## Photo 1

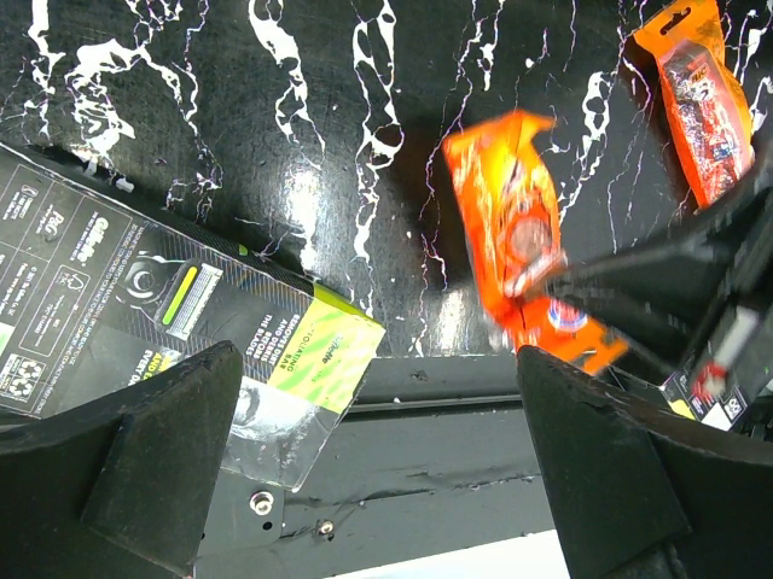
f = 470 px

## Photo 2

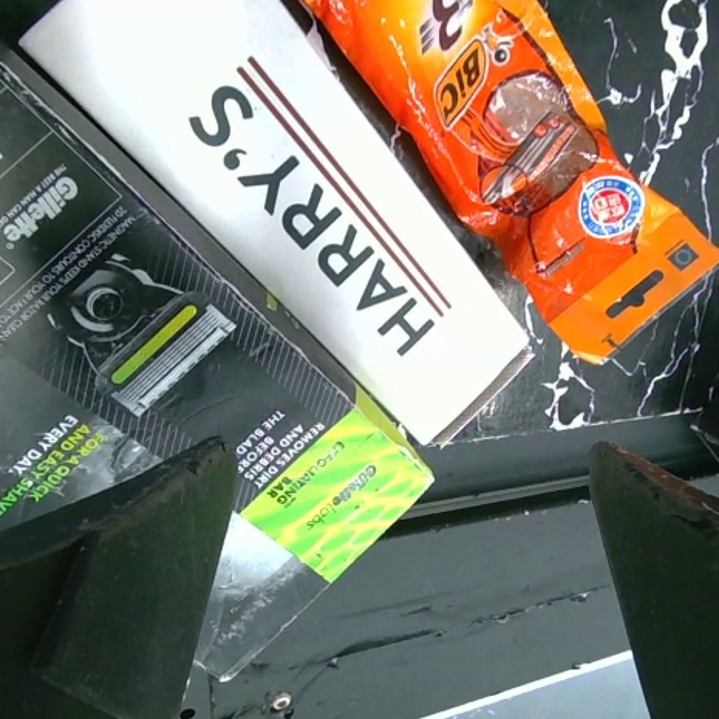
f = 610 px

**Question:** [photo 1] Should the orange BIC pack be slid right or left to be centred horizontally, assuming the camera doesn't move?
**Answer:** left

